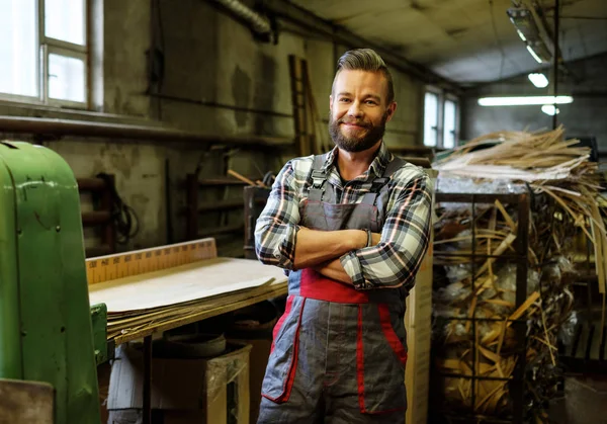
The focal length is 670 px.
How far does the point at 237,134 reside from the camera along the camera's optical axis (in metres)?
7.02

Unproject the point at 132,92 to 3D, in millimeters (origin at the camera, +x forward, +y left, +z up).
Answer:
(5398, 1375, 957)

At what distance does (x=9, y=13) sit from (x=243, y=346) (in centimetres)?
292

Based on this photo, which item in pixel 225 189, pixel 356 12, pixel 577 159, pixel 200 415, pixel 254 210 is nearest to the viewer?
pixel 200 415

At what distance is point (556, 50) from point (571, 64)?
33.9 ft

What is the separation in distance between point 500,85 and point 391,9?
8339 mm

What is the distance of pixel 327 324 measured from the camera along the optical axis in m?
1.83

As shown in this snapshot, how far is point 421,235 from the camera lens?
188 centimetres

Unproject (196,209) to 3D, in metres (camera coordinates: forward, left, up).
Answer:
(6.14, 0.97, 0.02)

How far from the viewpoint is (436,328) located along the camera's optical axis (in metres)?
3.63

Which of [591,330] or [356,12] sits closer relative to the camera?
[591,330]

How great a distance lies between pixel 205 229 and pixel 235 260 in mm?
3146

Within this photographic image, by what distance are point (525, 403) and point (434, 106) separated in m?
11.6

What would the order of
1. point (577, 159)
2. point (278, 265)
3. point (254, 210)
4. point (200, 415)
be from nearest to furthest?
point (278, 265) → point (200, 415) → point (254, 210) → point (577, 159)

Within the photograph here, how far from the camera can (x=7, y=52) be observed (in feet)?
14.3

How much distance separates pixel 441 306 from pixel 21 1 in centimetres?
332

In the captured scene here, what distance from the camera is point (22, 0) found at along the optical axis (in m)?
4.45

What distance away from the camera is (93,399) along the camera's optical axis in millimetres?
1411

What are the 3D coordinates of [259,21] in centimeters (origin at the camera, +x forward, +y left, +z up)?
(706, 46, 199)

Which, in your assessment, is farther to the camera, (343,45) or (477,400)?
(343,45)

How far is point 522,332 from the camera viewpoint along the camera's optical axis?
3492 millimetres

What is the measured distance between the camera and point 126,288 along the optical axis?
8.29 feet

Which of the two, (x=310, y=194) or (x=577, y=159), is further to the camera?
(x=577, y=159)
